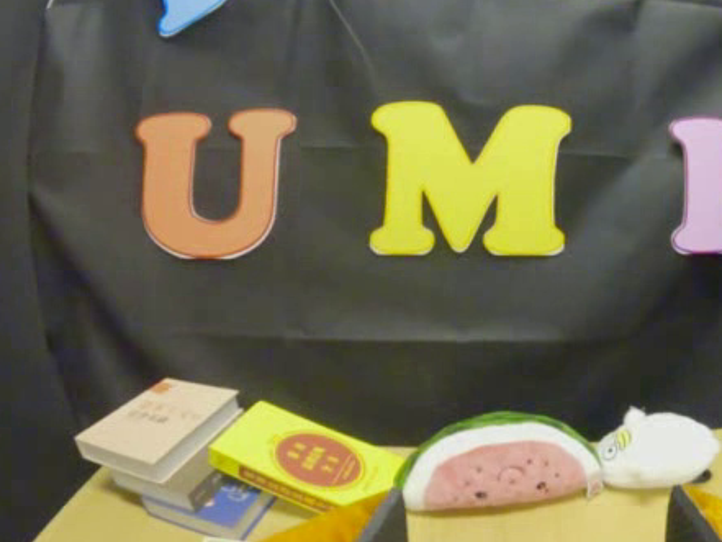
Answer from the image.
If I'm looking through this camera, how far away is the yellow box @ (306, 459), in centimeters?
about 74 cm

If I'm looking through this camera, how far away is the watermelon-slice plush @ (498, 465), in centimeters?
about 67 cm

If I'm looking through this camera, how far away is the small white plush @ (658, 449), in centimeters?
about 65 cm

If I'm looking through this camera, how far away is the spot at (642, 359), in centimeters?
about 94 cm

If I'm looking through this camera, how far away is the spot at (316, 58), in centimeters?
about 97 cm

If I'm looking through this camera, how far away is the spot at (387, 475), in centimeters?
about 74 cm

